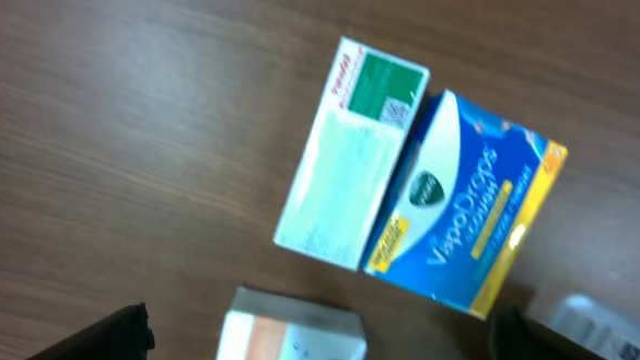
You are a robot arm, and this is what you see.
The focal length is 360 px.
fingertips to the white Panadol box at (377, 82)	14 cm.
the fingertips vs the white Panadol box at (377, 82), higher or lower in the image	Lower.
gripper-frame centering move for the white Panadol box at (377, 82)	Right: 3 cm; up: 4 cm.
